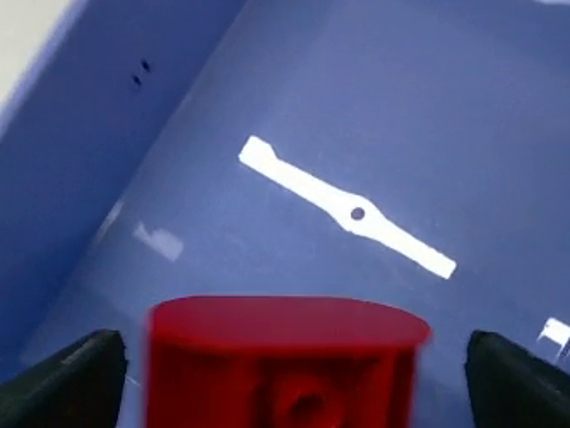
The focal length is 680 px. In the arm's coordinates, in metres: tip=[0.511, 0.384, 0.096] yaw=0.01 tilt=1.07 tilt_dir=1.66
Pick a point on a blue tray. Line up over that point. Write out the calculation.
Blue tray: pixel (459, 83)
Spot straight below the gripper: (332, 360)
Gap right in the image ≈ 0.047 m
Gap up in the image ≈ 0.095 m
Image right, in the arm's axes = (cos(yaw), sin(yaw)) = (cos(0.01), sin(0.01)) = (1.000, 0.010)
Image up, in the arm's axes = (-sin(yaw), cos(yaw)) = (-0.010, 1.000)
Move = gap right · image right + gap up · image up = 0.047 · (1.000, 0.010) + 0.095 · (-0.010, 1.000) = (0.046, 0.095) m
New position = tip + move = (0.511, 0.384) + (0.046, 0.095) = (0.557, 0.479) m
Distance to move = √(0.046² + 0.095²) = 0.106 m
Lined up already (within 0.02 m)? 0.106 ≥ 0.02, so no
